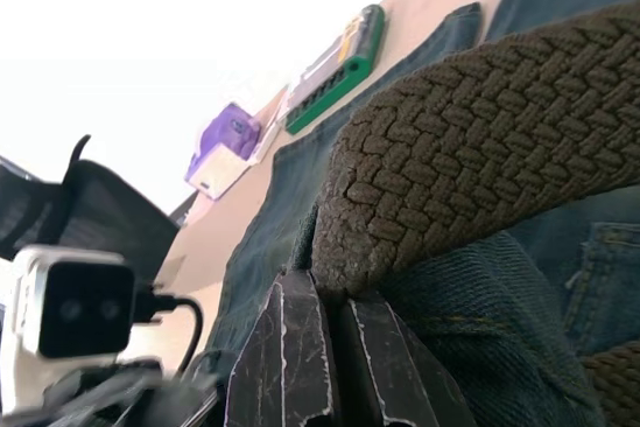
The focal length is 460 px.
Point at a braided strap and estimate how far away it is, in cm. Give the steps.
Pixel: (533, 121)
Opposite edges: (458, 55), (520, 220)
Apparent size = √((520 − 458)² + (220 − 55)²) = 176 px
Physical size ≈ 3.2 cm
Distance from the camera = focal length × physical size ÷ apparent size = 460 × 3.2 ÷ 176 = 8.4 cm
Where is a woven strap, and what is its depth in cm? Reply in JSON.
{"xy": [626, 375], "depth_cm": 13.8}
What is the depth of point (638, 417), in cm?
12.9
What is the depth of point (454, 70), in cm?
8.4
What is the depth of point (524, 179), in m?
0.08
